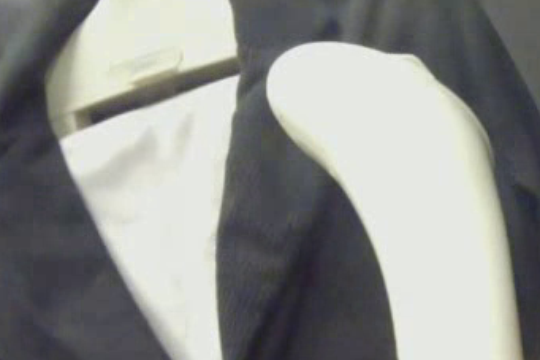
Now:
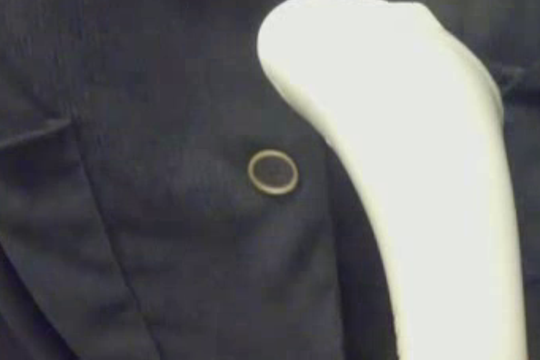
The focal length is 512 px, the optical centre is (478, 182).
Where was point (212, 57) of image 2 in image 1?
out of view
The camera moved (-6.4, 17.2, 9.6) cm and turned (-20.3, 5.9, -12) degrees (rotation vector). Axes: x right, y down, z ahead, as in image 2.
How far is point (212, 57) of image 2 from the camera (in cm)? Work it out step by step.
Same point in image 1: out of view, so can't triangulate
Depth ≈ 17.8 cm
